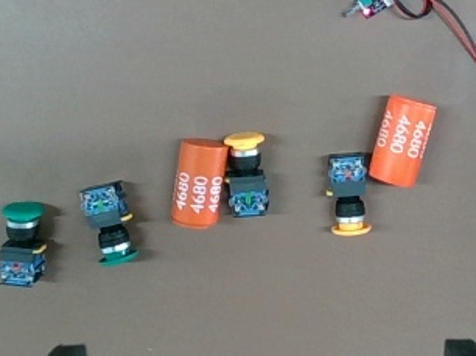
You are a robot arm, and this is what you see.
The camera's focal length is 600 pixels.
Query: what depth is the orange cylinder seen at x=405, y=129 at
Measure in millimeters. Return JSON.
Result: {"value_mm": 555}
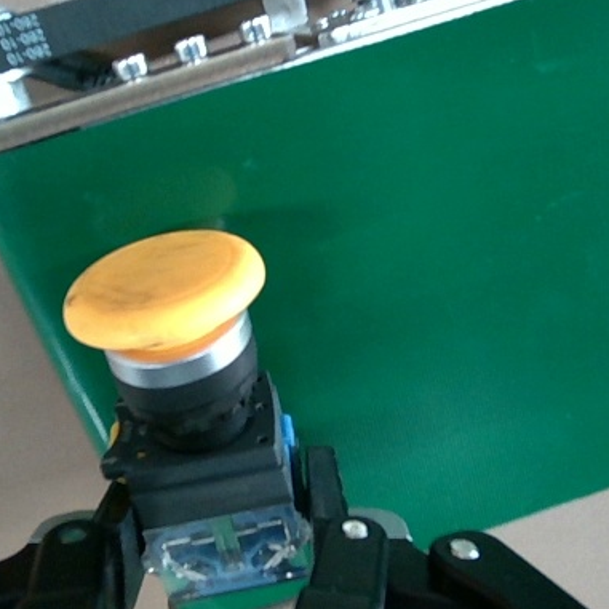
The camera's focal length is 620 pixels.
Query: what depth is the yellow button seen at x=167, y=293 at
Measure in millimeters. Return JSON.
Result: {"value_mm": 112}
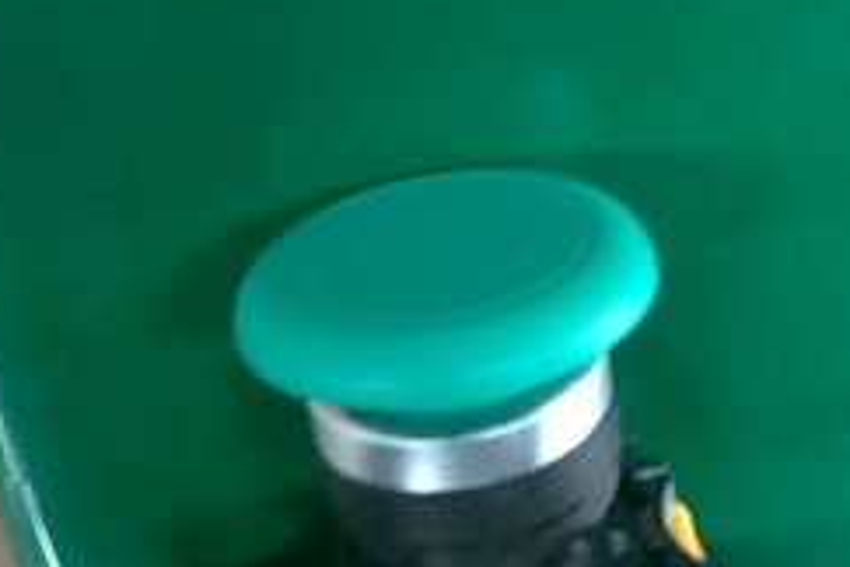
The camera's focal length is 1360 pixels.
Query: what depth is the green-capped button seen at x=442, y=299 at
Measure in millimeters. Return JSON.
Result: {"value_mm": 130}
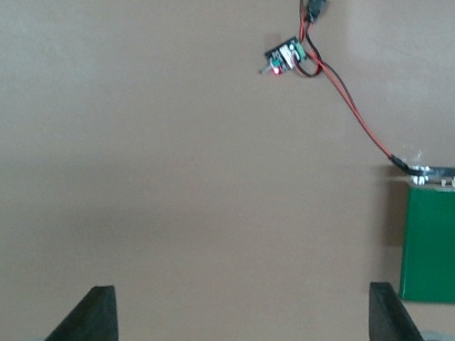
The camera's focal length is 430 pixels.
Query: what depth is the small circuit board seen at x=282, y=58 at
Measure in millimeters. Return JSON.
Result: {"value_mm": 586}
